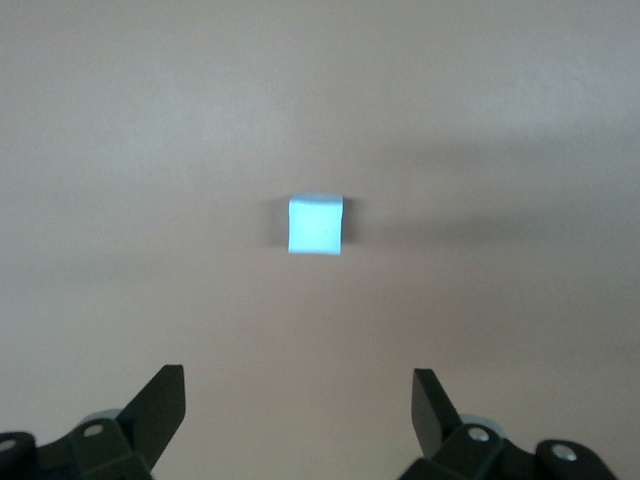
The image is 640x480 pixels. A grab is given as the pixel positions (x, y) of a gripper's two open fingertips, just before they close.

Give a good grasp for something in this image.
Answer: [[283, 220], [349, 222]]

